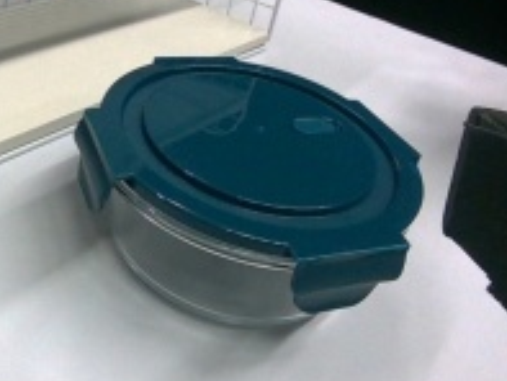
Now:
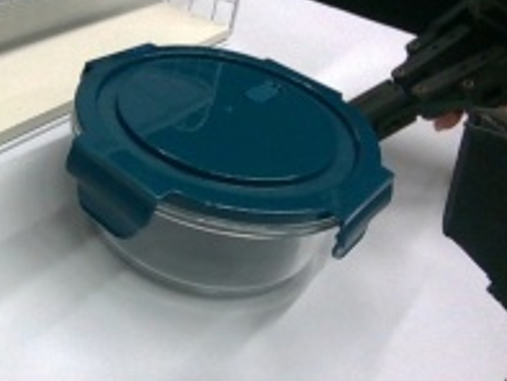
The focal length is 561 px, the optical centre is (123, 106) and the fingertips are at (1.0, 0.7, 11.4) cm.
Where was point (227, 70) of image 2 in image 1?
[263, 88]
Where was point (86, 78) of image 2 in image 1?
[115, 84]
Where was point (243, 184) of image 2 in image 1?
[262, 210]
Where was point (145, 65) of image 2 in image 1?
[176, 77]
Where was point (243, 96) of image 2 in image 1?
[277, 117]
